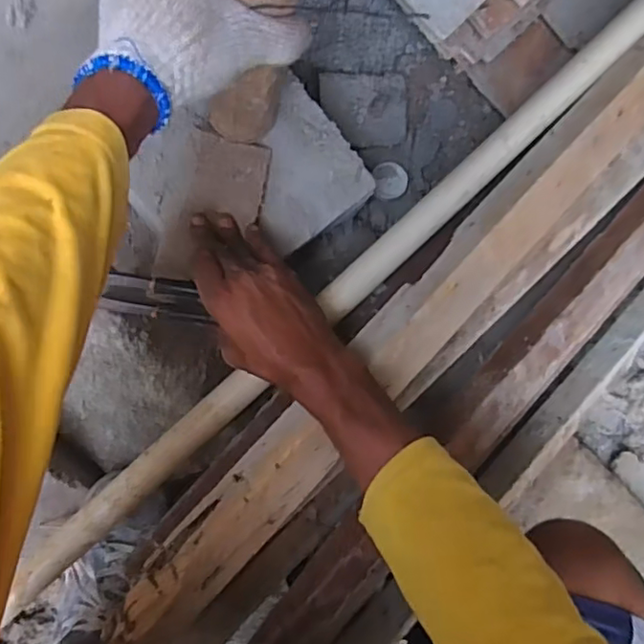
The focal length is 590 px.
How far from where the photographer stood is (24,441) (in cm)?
24.8

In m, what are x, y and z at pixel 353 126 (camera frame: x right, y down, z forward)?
(0.036, -0.237, 0.732)

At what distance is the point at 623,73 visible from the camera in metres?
0.596

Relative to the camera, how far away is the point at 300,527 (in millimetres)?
613

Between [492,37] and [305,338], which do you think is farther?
[492,37]

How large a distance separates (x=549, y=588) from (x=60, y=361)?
0.298 metres

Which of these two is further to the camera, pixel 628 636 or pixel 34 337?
pixel 628 636

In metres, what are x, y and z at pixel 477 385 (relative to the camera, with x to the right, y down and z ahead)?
(0.158, 0.066, 0.613)

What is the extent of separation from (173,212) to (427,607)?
1.273 feet

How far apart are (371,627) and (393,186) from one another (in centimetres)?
51.7

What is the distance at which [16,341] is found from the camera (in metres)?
0.246

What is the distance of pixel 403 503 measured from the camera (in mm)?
391

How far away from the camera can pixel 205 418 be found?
0.525 metres

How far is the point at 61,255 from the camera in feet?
0.875

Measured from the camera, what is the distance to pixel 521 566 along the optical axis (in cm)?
34.8

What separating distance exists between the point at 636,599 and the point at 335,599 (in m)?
0.256

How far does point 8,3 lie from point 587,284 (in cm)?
56.6

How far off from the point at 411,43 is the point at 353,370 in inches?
20.13

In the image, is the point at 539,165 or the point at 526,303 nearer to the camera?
the point at 539,165

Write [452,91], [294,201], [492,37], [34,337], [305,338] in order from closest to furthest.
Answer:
[34,337] < [305,338] < [294,201] < [492,37] < [452,91]

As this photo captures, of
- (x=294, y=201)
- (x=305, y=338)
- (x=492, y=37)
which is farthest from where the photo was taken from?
(x=492, y=37)

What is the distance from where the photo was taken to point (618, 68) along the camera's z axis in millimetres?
603

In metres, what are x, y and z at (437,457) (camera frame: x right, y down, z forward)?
(0.076, 0.091, 0.393)
